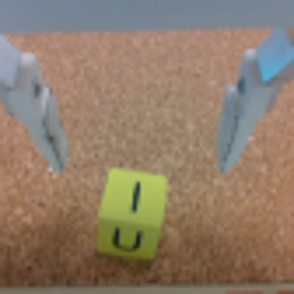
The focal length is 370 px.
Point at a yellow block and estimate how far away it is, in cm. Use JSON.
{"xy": [131, 218], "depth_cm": 18.9}
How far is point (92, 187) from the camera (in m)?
0.244
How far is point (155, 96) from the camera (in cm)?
31.9
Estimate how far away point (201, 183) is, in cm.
25.8
